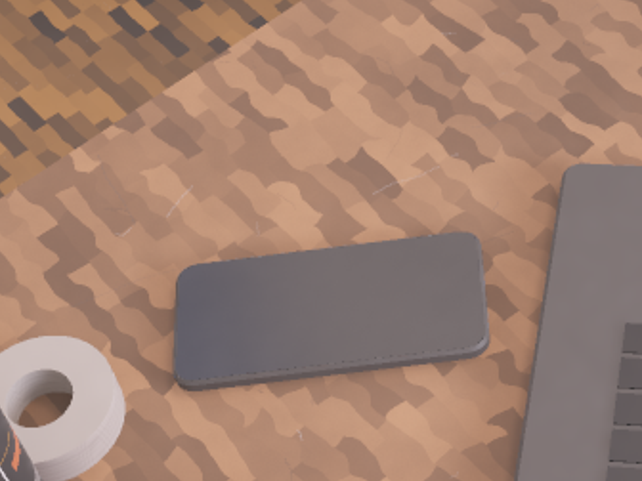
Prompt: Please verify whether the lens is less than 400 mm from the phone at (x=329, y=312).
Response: No

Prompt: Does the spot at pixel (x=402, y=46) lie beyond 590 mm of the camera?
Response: Yes

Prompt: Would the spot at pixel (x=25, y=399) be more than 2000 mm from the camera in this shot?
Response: No

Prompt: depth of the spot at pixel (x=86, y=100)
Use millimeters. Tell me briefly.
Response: Roughly 2229 mm.

